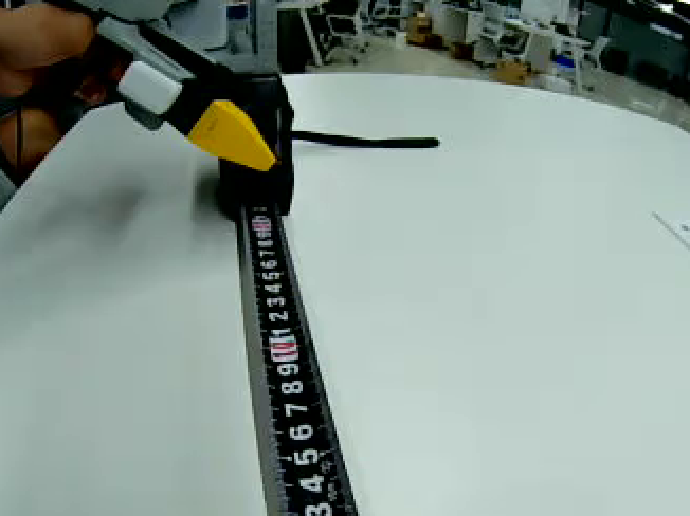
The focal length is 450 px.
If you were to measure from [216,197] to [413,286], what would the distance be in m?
0.153

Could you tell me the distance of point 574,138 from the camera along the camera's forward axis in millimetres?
496

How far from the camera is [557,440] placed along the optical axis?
0.505ft

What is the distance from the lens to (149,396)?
162mm

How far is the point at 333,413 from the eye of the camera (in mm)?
161

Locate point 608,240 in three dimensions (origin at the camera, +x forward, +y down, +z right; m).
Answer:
(0.291, -0.022, 0.193)

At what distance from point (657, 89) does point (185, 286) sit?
6.194 metres

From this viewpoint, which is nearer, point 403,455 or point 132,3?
point 403,455

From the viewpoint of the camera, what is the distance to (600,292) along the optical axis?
238 mm

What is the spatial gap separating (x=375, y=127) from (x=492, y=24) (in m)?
4.675

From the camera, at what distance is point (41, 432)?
0.466 feet

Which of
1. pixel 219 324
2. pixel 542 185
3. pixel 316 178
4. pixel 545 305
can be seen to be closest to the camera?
pixel 219 324

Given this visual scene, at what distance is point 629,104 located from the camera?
3.773 meters

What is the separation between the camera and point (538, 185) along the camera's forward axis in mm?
354

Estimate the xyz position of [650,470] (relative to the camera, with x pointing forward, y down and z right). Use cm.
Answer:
(14.1, 8.2, 13.1)

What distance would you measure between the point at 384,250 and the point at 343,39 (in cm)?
426.0

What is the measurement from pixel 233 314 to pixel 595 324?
187 mm

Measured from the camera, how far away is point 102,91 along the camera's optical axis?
0.768 ft

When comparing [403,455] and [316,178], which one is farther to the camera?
[316,178]

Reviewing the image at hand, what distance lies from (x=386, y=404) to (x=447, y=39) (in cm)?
526.7

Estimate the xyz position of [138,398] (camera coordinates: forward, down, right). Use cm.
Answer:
(16.1, 5.4, -8.4)

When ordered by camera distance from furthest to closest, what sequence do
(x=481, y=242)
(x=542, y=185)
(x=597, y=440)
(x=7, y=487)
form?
1. (x=542, y=185)
2. (x=481, y=242)
3. (x=597, y=440)
4. (x=7, y=487)

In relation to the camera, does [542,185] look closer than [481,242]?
No
